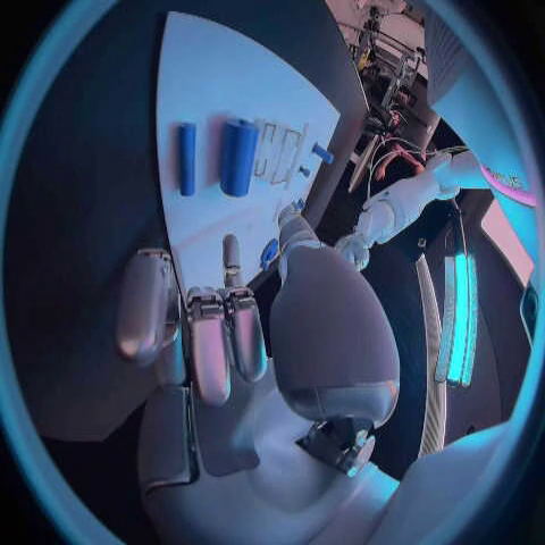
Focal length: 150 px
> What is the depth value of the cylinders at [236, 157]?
0.121 m
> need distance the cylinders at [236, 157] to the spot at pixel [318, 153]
0.214 m
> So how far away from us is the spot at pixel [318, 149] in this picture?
0.254 m
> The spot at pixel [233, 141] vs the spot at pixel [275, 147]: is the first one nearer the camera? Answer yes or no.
Yes
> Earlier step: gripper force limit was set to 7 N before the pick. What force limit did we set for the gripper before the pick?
7 N
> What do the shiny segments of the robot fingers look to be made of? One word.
Metal
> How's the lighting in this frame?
It's fairly dim with a blue-cyan tint and dark areas around the edges.
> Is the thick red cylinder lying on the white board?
The thick cylinder is blue, not red.
